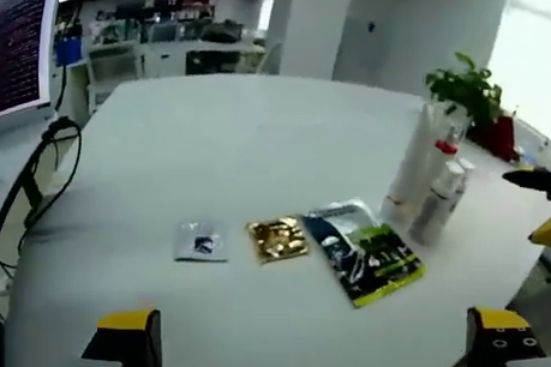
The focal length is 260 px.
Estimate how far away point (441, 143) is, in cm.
33.9
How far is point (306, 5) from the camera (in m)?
2.280
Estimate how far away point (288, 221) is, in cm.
33.7
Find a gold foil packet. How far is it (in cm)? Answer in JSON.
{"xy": [280, 239], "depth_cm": 30.7}
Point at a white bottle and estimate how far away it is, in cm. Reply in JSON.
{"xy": [426, 227], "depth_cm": 33.6}
